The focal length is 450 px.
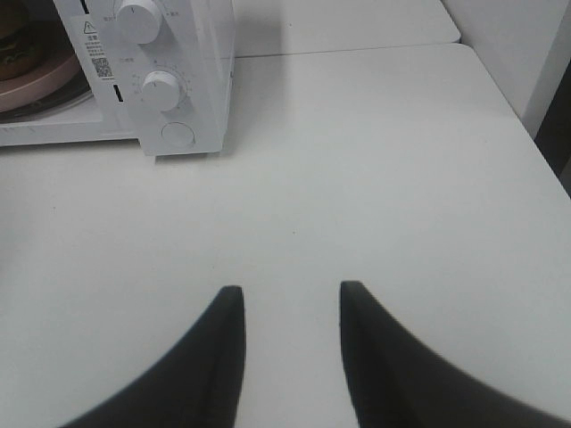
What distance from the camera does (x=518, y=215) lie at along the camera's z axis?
1.476 ft

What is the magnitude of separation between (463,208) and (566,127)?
0.186m

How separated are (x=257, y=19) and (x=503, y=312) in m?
0.587

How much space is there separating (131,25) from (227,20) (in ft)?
0.754

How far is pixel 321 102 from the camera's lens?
0.590 meters

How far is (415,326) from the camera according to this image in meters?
0.375

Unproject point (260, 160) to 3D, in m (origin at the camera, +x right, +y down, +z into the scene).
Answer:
(-0.030, -0.044, 0.521)

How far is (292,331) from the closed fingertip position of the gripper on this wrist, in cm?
27.1

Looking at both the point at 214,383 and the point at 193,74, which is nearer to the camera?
the point at 214,383

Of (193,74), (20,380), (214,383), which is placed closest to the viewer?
(214,383)

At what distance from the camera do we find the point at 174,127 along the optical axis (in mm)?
485

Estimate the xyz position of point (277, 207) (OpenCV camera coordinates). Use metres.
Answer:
(-0.008, 0.010, 0.472)

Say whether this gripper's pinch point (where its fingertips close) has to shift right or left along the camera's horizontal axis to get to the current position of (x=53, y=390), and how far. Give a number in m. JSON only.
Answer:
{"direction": "left", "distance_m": 0.185}

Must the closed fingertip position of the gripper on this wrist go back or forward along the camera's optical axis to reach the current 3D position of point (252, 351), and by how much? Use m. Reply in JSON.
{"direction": "forward", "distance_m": 0.248}

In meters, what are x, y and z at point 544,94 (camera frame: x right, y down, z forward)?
(0.290, -0.116, 0.504)

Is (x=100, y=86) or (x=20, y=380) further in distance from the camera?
(x=100, y=86)

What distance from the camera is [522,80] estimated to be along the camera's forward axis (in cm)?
52.4

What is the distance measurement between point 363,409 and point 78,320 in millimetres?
367

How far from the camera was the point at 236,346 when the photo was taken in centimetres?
10.3

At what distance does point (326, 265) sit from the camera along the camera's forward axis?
421mm

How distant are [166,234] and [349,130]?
0.251m

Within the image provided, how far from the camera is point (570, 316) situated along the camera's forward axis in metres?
0.374

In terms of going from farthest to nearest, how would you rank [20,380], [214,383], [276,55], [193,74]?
[276,55] → [193,74] → [20,380] → [214,383]

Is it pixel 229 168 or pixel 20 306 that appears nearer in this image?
pixel 20 306

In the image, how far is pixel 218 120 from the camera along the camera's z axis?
0.490 metres

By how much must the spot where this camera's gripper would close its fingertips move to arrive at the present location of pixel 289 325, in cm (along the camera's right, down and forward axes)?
(0.3, 7.7, 26.2)

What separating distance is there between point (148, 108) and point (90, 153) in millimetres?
131
